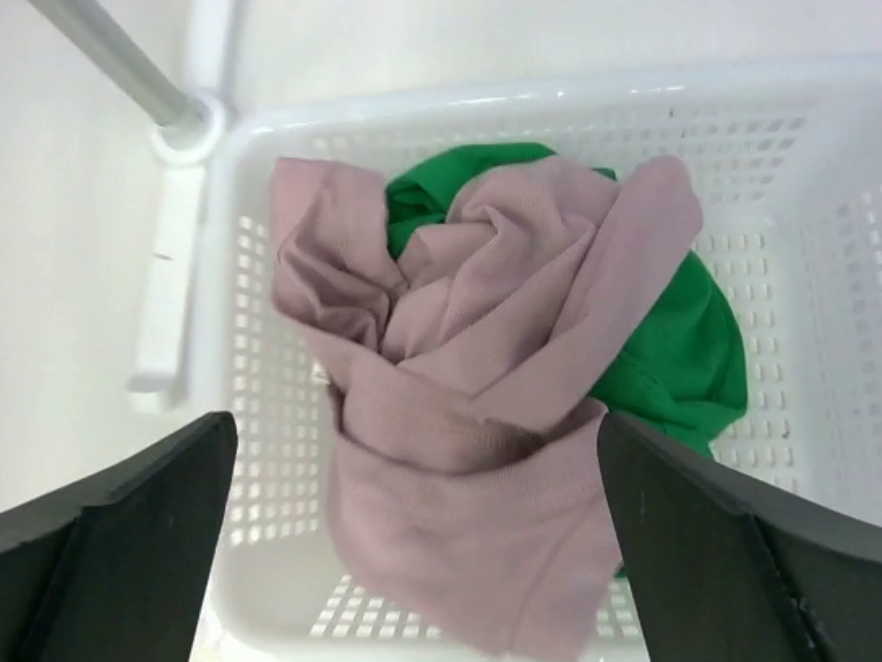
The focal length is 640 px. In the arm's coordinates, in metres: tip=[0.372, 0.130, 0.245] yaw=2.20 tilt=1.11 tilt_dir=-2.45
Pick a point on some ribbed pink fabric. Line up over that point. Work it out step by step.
Ribbed pink fabric: at (461, 351)
Where the gripper would land: (462, 462)
Offset right in the image: about 0.001 m
Offset up in the image: about 0.046 m
Image right, in the arm's axes = (cos(yaw), sin(yaw)) = (cos(2.20), sin(2.20)) = (-0.589, 0.808)
Image up, in the arm's axes = (-sin(yaw), cos(yaw)) = (-0.808, -0.589)
Move = offset right * image right + offset up * image up = 0.001 * (-0.589, 0.808) + 0.046 * (-0.808, -0.589) = (-0.038, -0.026) m
Goal = tip + move = (0.372, 0.130) + (-0.038, -0.026) = (0.334, 0.104) m
Distance to move = sqrt((-0.038)^2 + (-0.026)^2) = 0.046 m
Already lined up (within 0.02 m)? 0.046 >= 0.02, so no
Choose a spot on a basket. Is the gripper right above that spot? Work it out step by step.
Basket: at (808, 153)
Where the gripper would land: (462, 462)
Offset right in the image: about 0.179 m
Offset up in the image: about 0.154 m
Image right, in the arm's axes = (cos(yaw), sin(yaw)) = (cos(2.20), sin(2.20)) = (-0.589, 0.808)
Image up, in the arm's axes = (-sin(yaw), cos(yaw)) = (-0.808, -0.589)
Move = offset right * image right + offset up * image up = 0.179 * (-0.589, 0.808) + 0.154 * (-0.808, -0.589) = (-0.230, 0.054) m
Goal = tip + move = (0.372, 0.130) + (-0.230, 0.054) = (0.142, 0.184) m
Distance to move = sqrt((-0.230)^2 + 0.054^2) = 0.236 m
Lined up (within 0.02 m)? 0.236 >= 0.02, so no
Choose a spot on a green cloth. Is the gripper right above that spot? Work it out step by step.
Green cloth: at (678, 375)
Where the gripper would land: (462, 462)
Offset right in the image: about 0.102 m
Offset up in the image: about 0.040 m
Image right, in the arm's axes = (cos(yaw), sin(yaw)) = (cos(2.20), sin(2.20)) = (-0.589, 0.808)
Image up, in the arm's axes = (-sin(yaw), cos(yaw)) = (-0.808, -0.589)
Move = offset right * image right + offset up * image up = 0.102 * (-0.589, 0.808) + 0.040 * (-0.808, -0.589) = (-0.092, 0.059) m
Goal = tip + move = (0.372, 0.130) + (-0.092, 0.059) = (0.280, 0.189) m
Distance to move = sqrt((-0.092)^2 + 0.059^2) = 0.109 m
Lined up (within 0.02 m)? 0.109 >= 0.02, so no
